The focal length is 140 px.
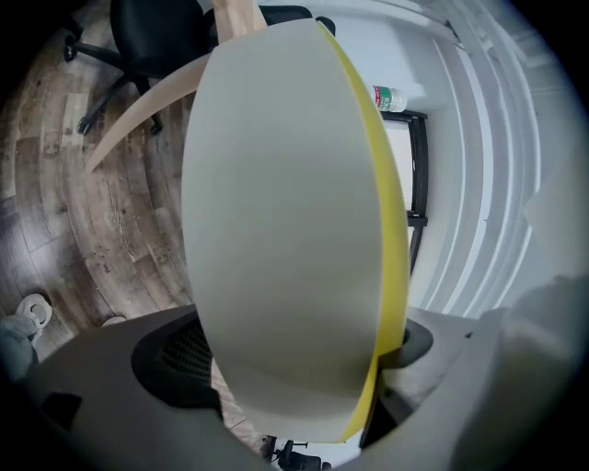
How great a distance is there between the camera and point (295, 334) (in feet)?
0.229

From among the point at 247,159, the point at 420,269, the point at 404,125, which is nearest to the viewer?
the point at 247,159

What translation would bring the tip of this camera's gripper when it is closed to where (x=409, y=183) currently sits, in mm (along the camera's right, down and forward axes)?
(979, -488, 835)

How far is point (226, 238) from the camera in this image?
2.70 inches

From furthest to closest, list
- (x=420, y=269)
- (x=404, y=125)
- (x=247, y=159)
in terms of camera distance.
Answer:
(x=420, y=269), (x=404, y=125), (x=247, y=159)

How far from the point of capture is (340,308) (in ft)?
0.226

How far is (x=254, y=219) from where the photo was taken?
68mm

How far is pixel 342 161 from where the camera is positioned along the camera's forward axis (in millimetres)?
68

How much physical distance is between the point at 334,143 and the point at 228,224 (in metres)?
0.073

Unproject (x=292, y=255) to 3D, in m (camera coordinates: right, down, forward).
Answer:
(-0.001, 0.010, 0.068)

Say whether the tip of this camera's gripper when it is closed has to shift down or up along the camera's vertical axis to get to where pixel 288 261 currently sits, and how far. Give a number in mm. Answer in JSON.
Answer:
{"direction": "up", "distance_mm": 40}

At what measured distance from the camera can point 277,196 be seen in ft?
0.222

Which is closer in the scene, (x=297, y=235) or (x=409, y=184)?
(x=297, y=235)

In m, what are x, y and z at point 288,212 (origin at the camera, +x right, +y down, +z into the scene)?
(-0.003, -0.011, 0.068)

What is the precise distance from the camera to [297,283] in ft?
0.225

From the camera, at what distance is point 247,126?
2.65 inches

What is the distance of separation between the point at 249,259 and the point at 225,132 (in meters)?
0.077

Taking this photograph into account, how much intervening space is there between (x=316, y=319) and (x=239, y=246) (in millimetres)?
58

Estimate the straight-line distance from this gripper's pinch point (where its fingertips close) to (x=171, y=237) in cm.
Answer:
120.4

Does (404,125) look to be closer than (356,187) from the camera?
No

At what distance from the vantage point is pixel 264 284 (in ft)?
0.226

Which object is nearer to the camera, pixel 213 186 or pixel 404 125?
pixel 213 186

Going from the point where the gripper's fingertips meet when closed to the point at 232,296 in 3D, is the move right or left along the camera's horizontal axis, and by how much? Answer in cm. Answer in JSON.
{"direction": "left", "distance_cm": 4.2}

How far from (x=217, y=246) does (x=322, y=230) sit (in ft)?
0.183

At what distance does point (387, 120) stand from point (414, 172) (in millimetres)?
478

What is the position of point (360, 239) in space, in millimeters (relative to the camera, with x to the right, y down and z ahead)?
(34, 3, 68)

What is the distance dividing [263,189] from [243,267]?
0.041 meters
